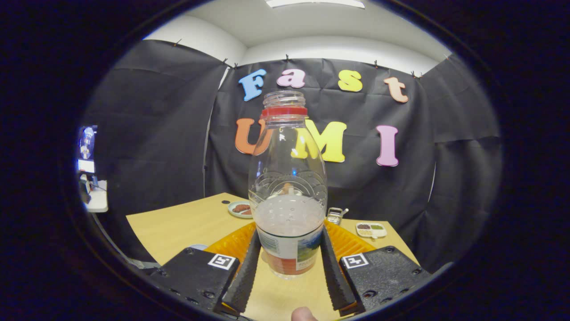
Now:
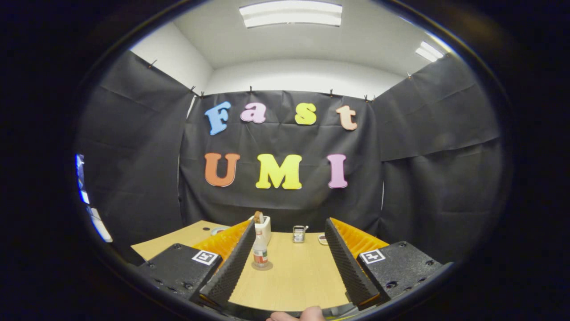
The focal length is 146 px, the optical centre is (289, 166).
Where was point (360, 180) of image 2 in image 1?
[410, 161]
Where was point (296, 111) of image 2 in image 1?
[339, 77]
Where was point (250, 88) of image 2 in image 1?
[286, 56]
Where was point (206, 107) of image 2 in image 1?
[240, 76]
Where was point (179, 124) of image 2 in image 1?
[211, 92]
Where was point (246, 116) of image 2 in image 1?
[283, 81]
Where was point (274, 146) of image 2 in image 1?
[314, 111]
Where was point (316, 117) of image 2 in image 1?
[362, 84]
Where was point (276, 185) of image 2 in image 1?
[314, 156]
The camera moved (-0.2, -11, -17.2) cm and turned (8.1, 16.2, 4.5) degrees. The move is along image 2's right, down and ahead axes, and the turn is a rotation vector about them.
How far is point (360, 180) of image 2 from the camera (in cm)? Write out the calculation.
In image 1: (410, 161)
Lens distortion: too large to triangulate
Depth ~ 106.4 cm
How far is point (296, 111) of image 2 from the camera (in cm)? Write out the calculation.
In image 1: (339, 77)
Lens distortion: too large to triangulate
Depth ~ 123.2 cm
